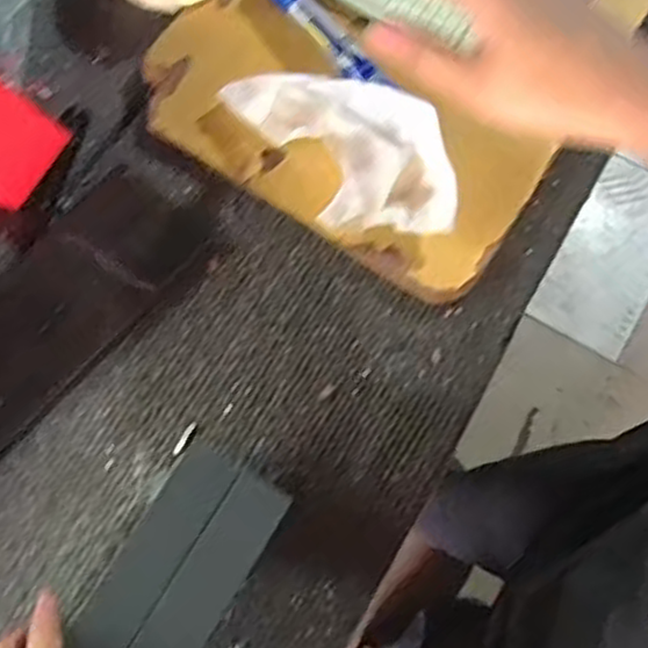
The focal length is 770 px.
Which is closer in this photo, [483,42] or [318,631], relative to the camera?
[483,42]

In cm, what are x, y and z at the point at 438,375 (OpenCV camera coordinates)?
(6.2, 2.8, 43.0)

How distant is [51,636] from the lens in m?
0.352

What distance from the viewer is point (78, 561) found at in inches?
15.37

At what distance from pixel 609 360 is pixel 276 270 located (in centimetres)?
109.9

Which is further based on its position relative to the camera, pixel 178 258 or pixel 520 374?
pixel 520 374

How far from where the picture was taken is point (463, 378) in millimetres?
433

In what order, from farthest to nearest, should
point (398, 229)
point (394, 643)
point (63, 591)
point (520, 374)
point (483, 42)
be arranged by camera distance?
point (520, 374)
point (394, 643)
point (398, 229)
point (63, 591)
point (483, 42)

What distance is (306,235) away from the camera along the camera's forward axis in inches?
17.31

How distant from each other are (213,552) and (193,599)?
2.4 cm

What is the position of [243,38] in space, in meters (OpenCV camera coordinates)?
(-0.049, -0.174, 0.462)

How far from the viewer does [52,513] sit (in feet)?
1.305

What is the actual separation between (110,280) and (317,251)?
119mm

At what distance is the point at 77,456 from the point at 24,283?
104 mm

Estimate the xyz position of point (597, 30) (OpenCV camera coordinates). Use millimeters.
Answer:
(118, -128, 342)

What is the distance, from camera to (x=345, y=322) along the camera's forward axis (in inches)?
17.00

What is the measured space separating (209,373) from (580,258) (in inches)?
43.91

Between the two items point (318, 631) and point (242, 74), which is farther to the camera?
point (242, 74)

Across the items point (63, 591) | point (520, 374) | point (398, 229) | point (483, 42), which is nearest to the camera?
point (483, 42)

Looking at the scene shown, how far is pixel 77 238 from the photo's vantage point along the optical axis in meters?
0.433

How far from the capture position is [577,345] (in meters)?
1.409

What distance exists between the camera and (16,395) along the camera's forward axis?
415 millimetres

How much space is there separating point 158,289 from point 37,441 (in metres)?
0.106
